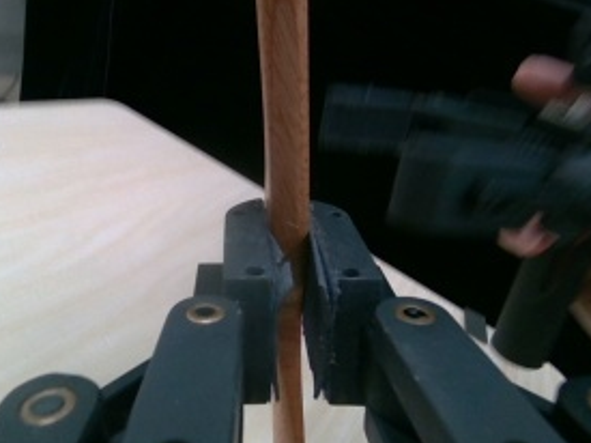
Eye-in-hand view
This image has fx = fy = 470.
The distance from the camera to the surface at (69, 22) comes out to 1157 mm.
The distance from the camera to the surface at (108, 9) comes out to 1189 mm.
The distance from the camera to the surface at (102, 31) comes out to 1213 mm.
